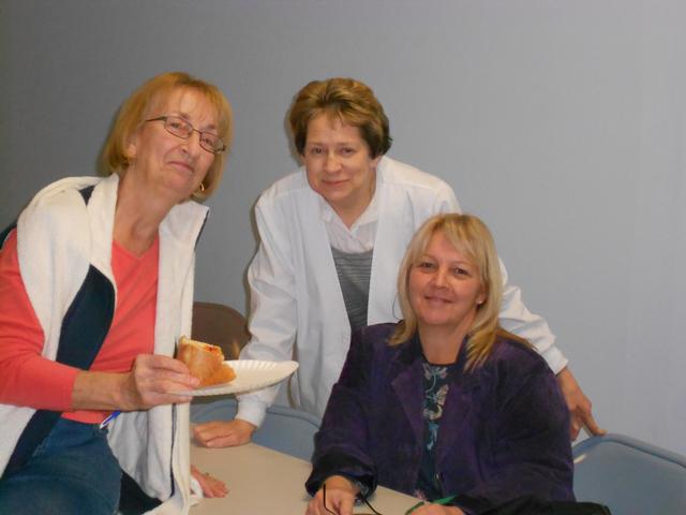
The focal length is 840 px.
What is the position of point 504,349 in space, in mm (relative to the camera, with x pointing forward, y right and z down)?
(2096, 403, 229)

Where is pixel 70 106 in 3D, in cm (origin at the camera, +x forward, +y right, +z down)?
(491, -160, -88)

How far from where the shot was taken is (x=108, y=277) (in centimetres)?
173

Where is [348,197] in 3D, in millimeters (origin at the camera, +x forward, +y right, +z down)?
(2529, 18, -179)

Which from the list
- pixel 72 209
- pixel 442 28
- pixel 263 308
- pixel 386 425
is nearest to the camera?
pixel 72 209

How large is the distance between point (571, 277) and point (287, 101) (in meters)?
1.58

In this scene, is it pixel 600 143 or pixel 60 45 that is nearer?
pixel 600 143

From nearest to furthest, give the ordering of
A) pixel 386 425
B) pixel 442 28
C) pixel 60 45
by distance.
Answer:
pixel 386 425 < pixel 442 28 < pixel 60 45

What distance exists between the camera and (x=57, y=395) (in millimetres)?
1529

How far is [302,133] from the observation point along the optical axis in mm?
2473

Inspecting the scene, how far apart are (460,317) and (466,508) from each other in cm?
56

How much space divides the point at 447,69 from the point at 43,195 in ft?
6.09

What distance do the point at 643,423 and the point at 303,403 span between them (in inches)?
45.6

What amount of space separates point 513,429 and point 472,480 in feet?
0.51

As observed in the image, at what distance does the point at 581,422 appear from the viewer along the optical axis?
239 centimetres

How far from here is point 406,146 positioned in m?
3.35

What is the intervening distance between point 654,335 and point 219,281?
221 cm

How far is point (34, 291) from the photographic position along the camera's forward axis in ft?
5.27

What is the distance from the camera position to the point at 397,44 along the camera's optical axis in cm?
333

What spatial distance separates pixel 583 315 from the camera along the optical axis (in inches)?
115

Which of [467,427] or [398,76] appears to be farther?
[398,76]

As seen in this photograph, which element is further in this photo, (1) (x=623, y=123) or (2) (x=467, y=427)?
(1) (x=623, y=123)

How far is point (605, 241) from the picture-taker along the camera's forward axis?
284cm
